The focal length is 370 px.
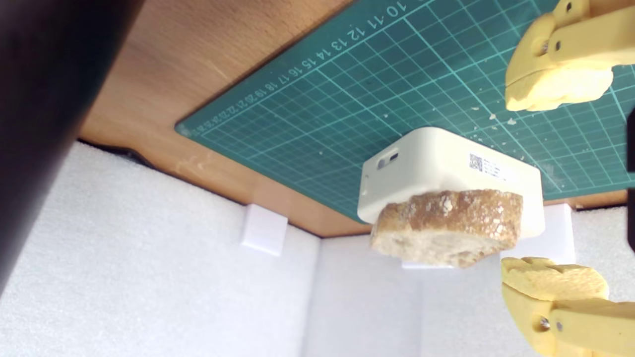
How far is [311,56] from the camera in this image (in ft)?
0.85

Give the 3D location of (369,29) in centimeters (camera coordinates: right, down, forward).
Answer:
(3.9, -9.7, 22.8)

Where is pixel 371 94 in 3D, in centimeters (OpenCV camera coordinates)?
(4.9, -7.1, 28.2)

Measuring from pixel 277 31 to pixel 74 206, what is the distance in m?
0.33

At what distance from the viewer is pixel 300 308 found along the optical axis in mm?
616

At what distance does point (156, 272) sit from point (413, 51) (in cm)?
39.7

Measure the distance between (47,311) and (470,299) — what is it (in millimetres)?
481

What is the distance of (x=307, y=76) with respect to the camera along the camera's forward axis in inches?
10.85

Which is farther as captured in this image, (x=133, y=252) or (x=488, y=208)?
(x=133, y=252)

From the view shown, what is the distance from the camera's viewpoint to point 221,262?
528mm

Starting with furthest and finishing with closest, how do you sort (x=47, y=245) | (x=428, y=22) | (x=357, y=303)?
(x=357, y=303) > (x=47, y=245) > (x=428, y=22)

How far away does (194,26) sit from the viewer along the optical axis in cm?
25.4

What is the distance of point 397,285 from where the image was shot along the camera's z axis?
53.4 cm

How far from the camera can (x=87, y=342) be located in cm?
41.5

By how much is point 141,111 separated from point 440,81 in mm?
277

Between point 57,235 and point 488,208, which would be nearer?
point 488,208

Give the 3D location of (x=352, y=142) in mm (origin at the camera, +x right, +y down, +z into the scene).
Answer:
(43, -43, 351)

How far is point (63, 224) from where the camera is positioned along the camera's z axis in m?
0.42

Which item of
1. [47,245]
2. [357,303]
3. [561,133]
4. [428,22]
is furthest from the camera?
[357,303]

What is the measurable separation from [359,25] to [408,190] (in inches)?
5.31

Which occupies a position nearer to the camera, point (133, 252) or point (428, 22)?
point (428, 22)

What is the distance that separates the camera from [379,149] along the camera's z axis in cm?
35.3

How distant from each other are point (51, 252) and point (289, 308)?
341 mm
